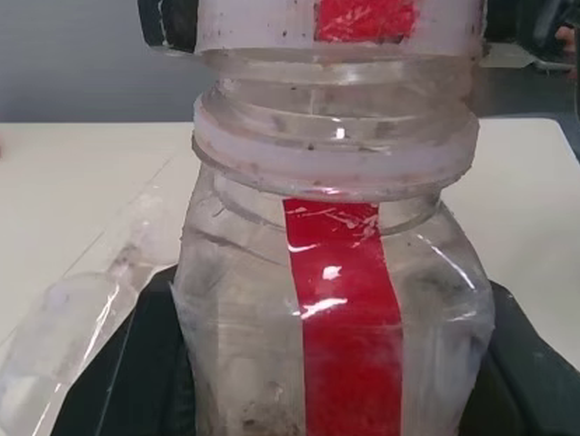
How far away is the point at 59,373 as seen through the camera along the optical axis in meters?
0.247

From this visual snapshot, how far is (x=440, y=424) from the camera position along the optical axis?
0.066 metres

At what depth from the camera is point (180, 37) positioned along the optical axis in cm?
7.0

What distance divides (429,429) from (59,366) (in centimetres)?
22.3

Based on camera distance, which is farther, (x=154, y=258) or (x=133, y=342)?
(x=154, y=258)

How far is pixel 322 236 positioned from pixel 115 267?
36.6 cm

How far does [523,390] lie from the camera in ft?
0.202

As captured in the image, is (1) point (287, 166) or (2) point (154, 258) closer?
(1) point (287, 166)

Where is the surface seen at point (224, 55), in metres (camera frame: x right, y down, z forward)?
(-0.007, -0.018, 0.063)

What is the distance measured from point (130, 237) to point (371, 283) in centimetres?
40.0

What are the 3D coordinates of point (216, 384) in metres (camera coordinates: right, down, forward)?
(-0.009, 0.020, 0.065)

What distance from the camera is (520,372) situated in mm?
64

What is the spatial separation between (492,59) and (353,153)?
0.070 ft

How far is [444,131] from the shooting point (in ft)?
0.209

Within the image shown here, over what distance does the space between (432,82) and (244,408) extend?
0.141 feet

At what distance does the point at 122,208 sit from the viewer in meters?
0.487

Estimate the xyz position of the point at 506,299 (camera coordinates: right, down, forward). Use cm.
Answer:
(2.9, 1.1, 7.7)

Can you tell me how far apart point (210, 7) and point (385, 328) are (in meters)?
0.041

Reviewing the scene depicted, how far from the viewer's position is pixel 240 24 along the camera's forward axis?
60mm

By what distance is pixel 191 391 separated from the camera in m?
0.066
